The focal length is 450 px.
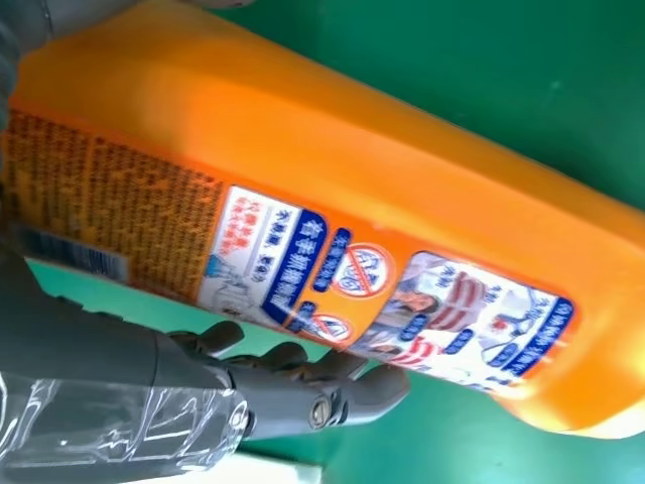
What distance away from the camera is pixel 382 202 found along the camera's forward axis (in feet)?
0.388

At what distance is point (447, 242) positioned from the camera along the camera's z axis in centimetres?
12.3

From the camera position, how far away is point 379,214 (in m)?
0.119

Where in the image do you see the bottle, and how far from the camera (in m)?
(364, 202), 0.118 m

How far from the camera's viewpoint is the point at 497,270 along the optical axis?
12.7 centimetres

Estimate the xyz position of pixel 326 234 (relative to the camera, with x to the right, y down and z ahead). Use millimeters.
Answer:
(1, -2, 119)

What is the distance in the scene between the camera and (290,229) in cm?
11.7

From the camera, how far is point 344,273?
12.2 centimetres

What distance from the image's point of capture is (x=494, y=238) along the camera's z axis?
126 millimetres

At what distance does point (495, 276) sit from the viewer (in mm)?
127

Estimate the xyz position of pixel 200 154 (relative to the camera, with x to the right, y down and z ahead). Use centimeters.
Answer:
(-3.0, -2.1, 10.9)
